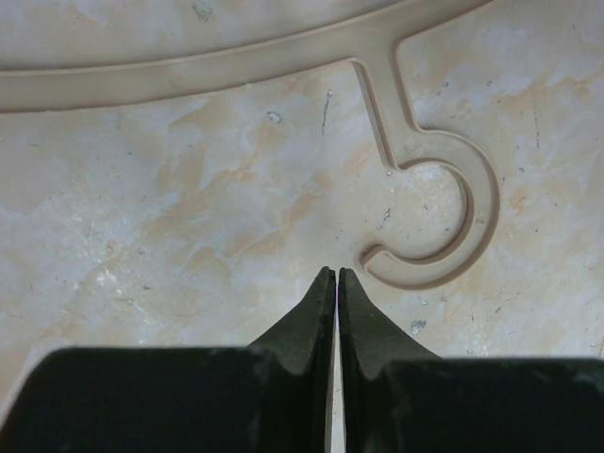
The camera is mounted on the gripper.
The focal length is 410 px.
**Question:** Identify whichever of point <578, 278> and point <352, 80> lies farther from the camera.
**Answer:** point <578, 278>

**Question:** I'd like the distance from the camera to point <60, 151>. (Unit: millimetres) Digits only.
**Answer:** 165

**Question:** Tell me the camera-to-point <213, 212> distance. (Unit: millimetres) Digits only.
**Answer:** 180

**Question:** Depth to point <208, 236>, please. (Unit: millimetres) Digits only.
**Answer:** 183

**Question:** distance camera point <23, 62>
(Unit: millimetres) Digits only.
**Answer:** 155

